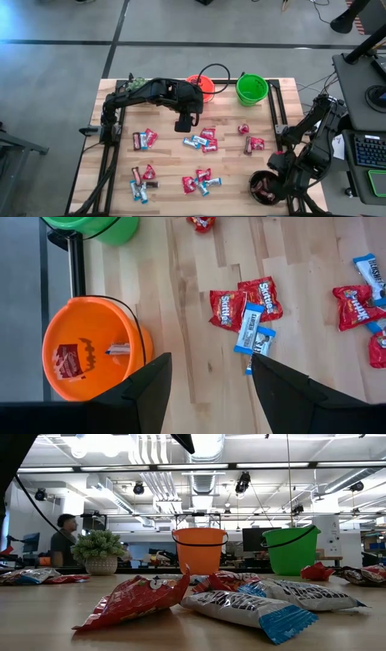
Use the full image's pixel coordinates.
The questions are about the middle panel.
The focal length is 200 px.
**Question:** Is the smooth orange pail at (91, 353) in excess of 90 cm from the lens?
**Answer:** No.

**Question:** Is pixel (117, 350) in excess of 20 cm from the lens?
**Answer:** Yes.

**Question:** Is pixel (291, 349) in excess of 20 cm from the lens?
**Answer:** Yes.

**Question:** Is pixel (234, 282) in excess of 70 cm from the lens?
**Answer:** No.

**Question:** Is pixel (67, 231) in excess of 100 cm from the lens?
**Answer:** No.

